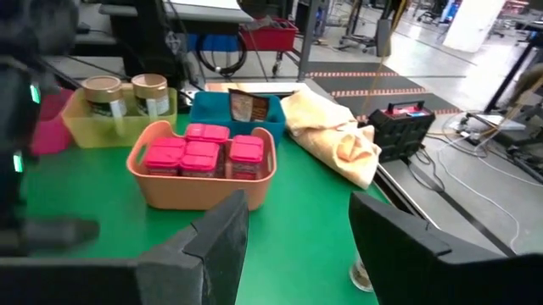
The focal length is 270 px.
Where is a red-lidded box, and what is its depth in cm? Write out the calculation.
Position in the image: (248, 144)
Edges: (230, 157), (262, 157)
Span in pixels = 262 − 230 = 32 px
Physical span ≈ 4.7 cm
Depth = focal length × physical span / span in pixels = 270 × 4.7 / 32 = 39.7 cm
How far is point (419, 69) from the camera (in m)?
4.225
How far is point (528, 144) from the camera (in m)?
2.486
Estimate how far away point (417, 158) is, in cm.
224.2
